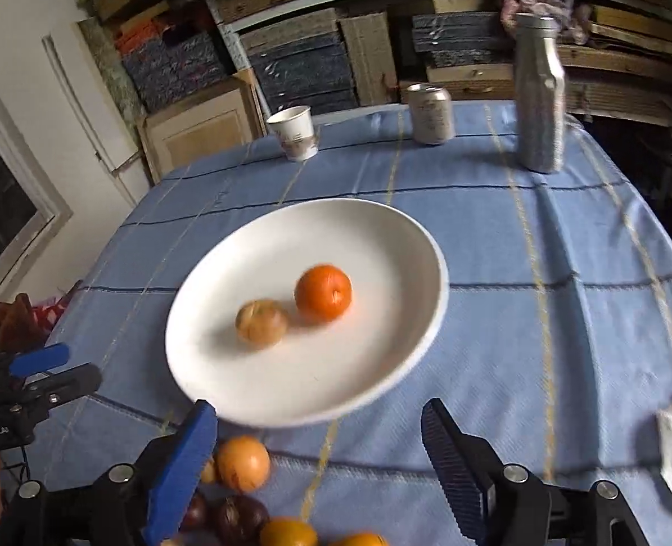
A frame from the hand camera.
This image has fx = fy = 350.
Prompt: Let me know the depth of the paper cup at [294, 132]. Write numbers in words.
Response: fifty-four centimetres

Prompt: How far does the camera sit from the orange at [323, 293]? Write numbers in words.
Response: twenty-eight centimetres

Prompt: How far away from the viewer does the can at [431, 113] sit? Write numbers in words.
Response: forty-six centimetres

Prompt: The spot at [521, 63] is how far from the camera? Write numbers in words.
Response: thirty-two centimetres

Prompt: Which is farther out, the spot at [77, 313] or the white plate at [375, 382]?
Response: the spot at [77, 313]

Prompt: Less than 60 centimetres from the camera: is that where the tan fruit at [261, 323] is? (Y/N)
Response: Y

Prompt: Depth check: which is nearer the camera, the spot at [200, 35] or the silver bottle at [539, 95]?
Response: the silver bottle at [539, 95]

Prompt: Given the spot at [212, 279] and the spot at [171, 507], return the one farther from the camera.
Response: the spot at [212, 279]

